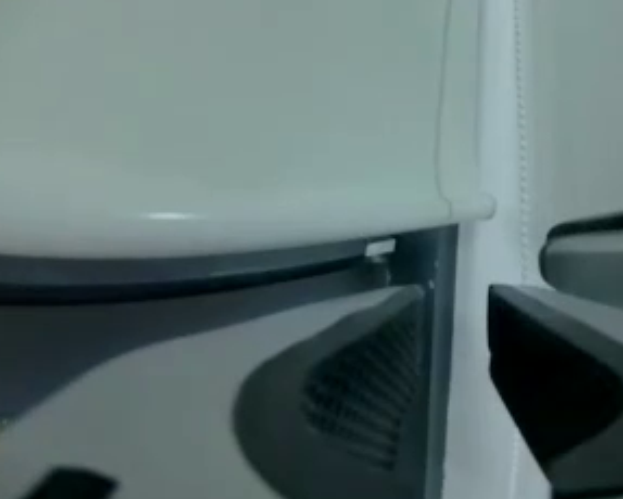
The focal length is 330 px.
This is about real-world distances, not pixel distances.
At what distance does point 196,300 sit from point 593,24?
353 millimetres

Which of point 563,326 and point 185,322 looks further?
point 185,322

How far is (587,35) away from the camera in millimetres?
154

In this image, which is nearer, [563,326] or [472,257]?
[563,326]

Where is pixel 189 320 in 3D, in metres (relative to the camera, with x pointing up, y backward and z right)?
(-0.044, -0.219, -0.074)

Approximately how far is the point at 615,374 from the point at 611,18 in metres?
0.274

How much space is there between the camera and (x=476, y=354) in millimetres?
296

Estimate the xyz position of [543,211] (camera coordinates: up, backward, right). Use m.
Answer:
(0.020, -0.220, 0.182)

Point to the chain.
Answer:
(522, 77)

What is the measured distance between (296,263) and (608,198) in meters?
0.233

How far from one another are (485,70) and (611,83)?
11.8cm

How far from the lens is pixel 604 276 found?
9.7 centimetres

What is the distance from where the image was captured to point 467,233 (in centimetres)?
28.0

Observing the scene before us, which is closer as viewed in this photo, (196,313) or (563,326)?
(563,326)

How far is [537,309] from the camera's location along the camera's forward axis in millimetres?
83

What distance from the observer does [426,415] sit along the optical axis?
1.034 ft

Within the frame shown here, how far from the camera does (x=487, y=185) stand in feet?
0.841

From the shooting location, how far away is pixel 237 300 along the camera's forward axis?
23.5 cm
